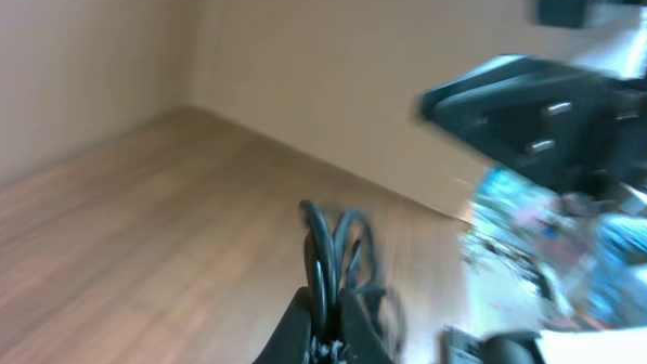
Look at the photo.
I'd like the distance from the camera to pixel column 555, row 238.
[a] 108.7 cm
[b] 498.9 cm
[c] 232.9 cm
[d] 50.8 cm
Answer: [c] 232.9 cm
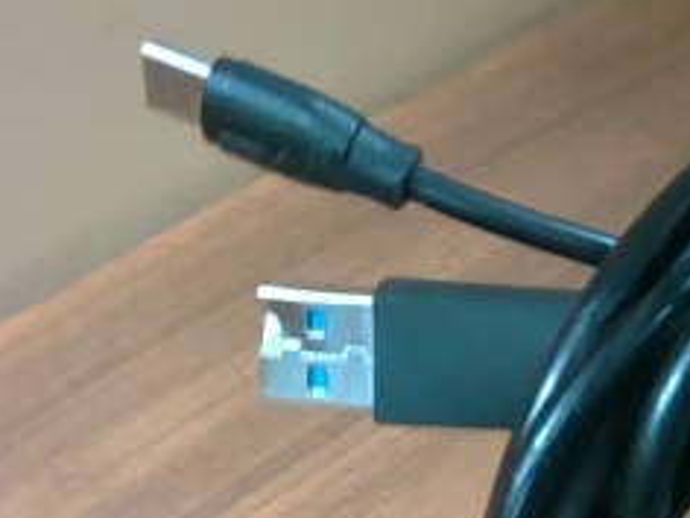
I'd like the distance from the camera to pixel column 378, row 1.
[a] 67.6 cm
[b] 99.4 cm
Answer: [a] 67.6 cm
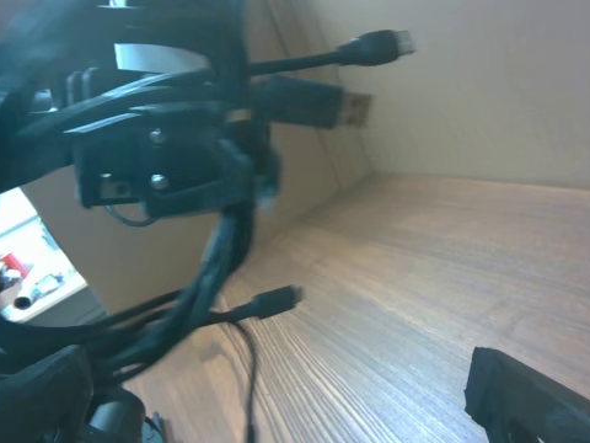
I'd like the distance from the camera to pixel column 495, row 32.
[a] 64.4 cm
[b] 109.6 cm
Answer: [a] 64.4 cm
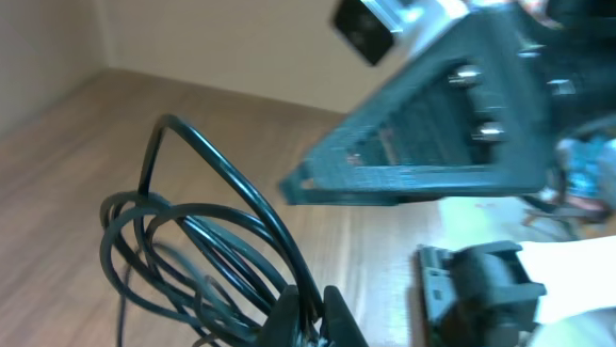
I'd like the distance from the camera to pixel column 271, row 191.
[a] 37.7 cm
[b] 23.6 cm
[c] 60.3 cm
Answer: [c] 60.3 cm
